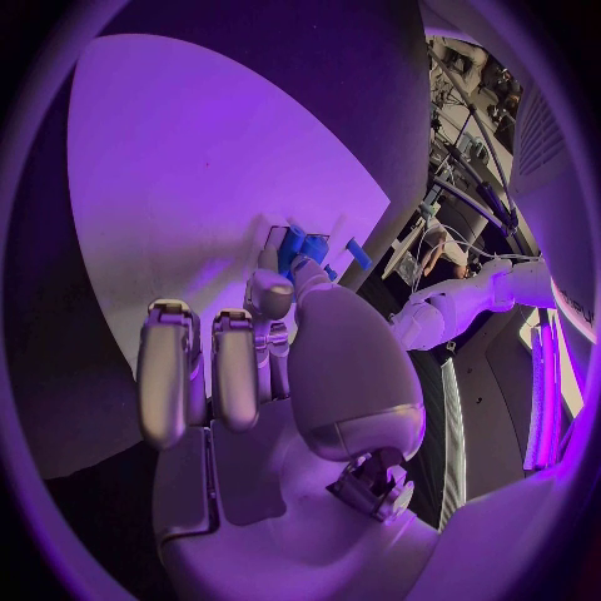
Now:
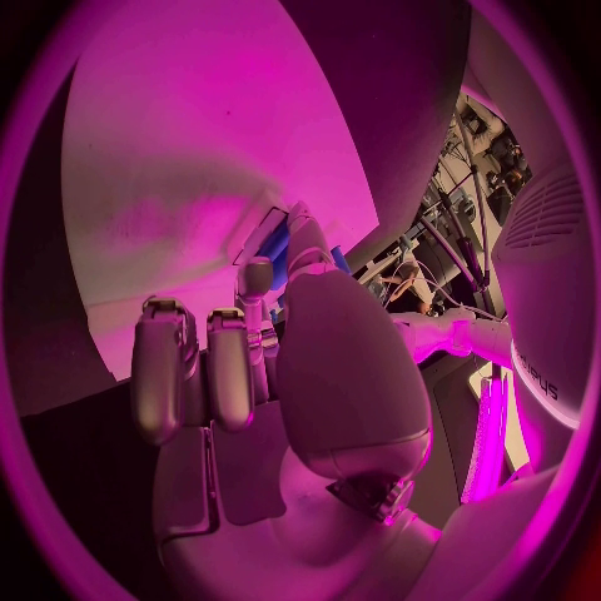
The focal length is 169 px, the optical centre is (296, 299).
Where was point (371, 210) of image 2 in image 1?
[377, 192]
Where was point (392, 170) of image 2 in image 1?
[386, 145]
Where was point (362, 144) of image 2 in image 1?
[345, 133]
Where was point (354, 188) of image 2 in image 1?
[352, 177]
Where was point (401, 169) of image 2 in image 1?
[395, 140]
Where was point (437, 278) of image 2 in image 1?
[466, 236]
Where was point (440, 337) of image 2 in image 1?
[480, 297]
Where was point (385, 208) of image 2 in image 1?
[392, 184]
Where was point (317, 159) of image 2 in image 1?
[304, 167]
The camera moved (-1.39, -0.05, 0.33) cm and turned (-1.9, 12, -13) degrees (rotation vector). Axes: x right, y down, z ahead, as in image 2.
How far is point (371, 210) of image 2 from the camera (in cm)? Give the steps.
In image 1: (377, 192)
Lens distortion: too large to triangulate
Depth: about 23.4 cm
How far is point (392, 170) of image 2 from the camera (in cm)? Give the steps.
In image 1: (386, 145)
Lens distortion: too large to triangulate
Depth: about 16.6 cm
